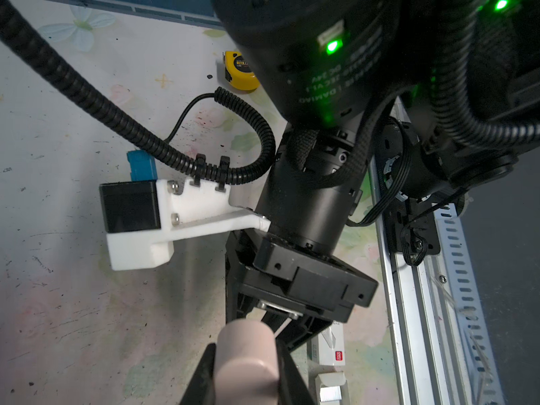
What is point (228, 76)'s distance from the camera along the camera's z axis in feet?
1.128

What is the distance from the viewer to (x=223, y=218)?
0.428 ft

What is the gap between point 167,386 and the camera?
0.685 feet

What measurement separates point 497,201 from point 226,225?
464 millimetres

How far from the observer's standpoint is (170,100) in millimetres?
328

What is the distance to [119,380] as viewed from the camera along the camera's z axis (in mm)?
201

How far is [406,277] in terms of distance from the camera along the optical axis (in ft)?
1.047

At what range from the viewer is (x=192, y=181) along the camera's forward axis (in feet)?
0.463

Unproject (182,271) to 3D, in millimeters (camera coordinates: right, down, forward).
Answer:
(-103, 76, 251)

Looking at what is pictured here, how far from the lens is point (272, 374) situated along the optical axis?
0.071m

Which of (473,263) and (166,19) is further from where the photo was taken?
(166,19)

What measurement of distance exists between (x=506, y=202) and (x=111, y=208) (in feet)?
1.760

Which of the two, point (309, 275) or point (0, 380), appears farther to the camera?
point (0, 380)

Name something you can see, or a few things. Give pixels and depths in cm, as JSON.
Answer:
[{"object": "staples", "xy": [330, 390], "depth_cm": 24.0}, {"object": "red-marked sleeve", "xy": [328, 345], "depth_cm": 24.8}, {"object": "small stapler", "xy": [246, 350], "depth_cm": 7.2}]

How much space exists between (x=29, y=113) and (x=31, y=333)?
0.844 feet

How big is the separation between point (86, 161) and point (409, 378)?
467 mm

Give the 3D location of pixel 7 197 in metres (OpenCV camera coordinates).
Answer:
(-0.307, -0.007, 0.232)

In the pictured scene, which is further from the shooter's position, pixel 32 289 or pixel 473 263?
pixel 473 263
